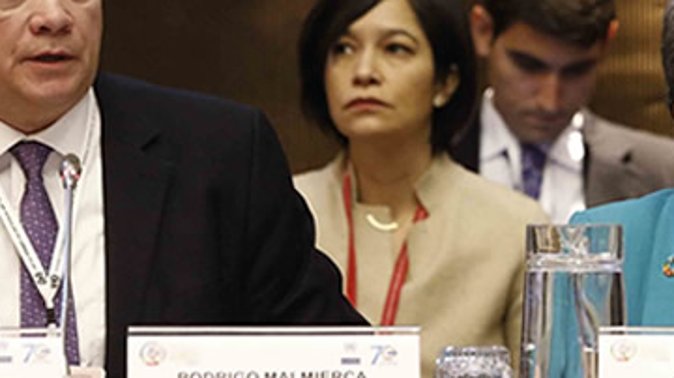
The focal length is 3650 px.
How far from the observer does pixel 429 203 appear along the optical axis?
789 cm

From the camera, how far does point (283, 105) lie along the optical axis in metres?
10.9

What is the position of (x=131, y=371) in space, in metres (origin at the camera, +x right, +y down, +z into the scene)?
(-0.21, 0.19, 3.75)

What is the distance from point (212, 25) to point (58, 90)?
566cm

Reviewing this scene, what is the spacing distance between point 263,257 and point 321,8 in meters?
2.78

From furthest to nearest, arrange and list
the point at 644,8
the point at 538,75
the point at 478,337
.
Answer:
the point at 644,8, the point at 538,75, the point at 478,337

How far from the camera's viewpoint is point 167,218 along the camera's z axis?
543 cm

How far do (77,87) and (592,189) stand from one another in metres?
3.61

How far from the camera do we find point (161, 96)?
5730 millimetres

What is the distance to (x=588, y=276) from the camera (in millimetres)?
4529

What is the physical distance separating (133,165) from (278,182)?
0.25 metres

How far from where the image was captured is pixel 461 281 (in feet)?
24.9

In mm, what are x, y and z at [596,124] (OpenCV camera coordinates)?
(642, -160, 9030)

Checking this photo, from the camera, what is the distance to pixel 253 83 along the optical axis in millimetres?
10900

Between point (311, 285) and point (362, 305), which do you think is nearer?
point (311, 285)

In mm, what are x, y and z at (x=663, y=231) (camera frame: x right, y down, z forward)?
(504, 65, 5628)

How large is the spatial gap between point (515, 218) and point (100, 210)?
98.7 inches

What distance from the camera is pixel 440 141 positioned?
815 cm

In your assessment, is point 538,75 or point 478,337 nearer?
point 478,337

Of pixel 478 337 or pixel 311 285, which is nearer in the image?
pixel 311 285

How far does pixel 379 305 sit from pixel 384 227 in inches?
12.6

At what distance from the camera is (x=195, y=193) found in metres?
5.48

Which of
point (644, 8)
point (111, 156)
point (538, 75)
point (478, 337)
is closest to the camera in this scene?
point (111, 156)
